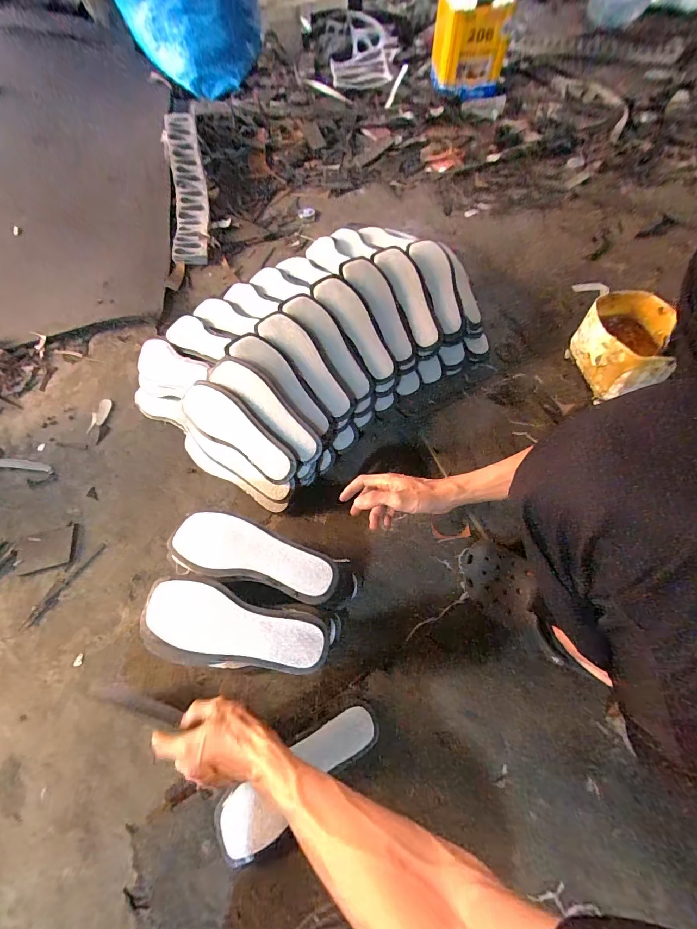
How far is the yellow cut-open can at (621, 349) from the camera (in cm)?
75.9
